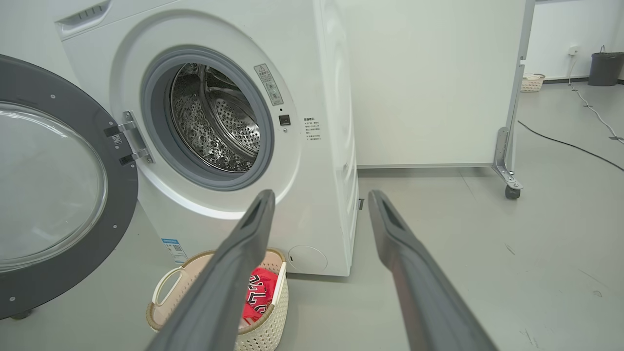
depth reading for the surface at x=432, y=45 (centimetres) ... 77
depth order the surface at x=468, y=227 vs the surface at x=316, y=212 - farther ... surface at x=468, y=227
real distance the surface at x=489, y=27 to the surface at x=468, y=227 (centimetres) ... 63
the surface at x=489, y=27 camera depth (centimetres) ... 71
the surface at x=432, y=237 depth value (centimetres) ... 70
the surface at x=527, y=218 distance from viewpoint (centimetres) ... 70
